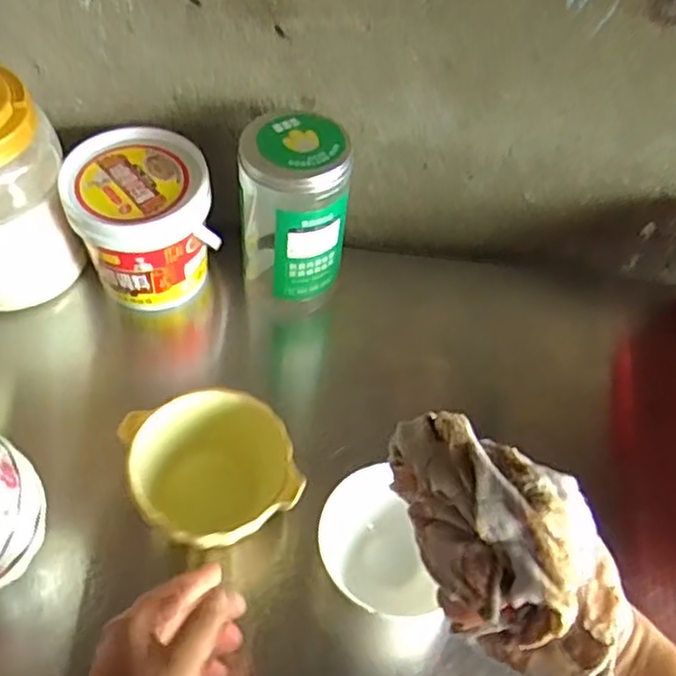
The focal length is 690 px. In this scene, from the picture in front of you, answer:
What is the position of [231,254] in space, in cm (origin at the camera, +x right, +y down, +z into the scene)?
(-11.4, -8.8, 73.8)

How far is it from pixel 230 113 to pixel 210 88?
1.20 inches

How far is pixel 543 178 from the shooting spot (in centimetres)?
70.3

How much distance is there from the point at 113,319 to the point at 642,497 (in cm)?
57.9

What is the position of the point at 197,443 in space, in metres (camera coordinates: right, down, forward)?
(-0.113, 0.085, 0.558)

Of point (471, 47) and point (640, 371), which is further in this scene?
point (640, 371)

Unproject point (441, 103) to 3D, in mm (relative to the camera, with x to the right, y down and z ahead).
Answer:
(95, -216, 638)

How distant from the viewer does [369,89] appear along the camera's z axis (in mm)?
628

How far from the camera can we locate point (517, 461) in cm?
33.0

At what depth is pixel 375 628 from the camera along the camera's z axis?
53.4cm

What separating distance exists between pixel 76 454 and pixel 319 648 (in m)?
0.424

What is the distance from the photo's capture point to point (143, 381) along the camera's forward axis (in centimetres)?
78.5

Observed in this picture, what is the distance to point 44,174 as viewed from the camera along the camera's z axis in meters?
0.603

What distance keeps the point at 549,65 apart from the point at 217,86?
296 mm

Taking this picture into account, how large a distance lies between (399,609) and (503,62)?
1.527 feet

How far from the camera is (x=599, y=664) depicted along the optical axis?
0.348 metres

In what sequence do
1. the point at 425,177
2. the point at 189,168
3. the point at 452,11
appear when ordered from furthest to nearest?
the point at 425,177 → the point at 189,168 → the point at 452,11

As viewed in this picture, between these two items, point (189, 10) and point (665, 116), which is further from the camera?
point (665, 116)

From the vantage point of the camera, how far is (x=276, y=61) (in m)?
0.611

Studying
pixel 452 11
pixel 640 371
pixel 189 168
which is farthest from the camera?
pixel 640 371

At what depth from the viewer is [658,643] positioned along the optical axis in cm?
36.6

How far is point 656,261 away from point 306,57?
471 mm

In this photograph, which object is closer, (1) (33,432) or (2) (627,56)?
(2) (627,56)
